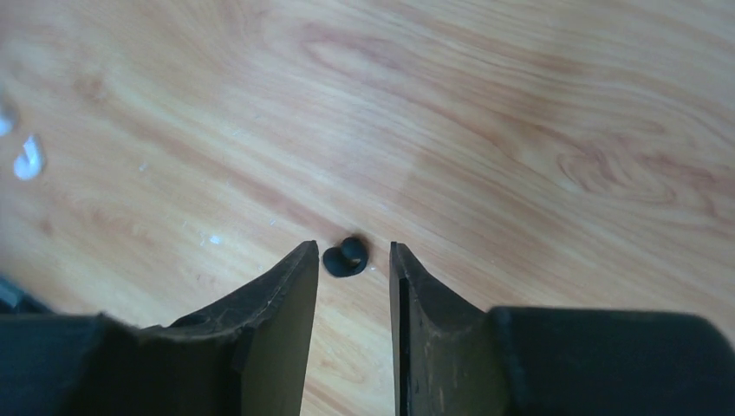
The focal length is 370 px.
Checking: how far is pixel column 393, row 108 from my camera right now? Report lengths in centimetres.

17.5 centimetres

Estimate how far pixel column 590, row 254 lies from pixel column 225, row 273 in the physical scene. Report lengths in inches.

8.9 inches

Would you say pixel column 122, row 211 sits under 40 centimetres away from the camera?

Yep

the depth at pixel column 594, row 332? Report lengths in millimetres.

32 millimetres

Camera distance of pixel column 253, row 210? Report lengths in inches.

9.1 inches

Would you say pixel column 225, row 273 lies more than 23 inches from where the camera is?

Nope

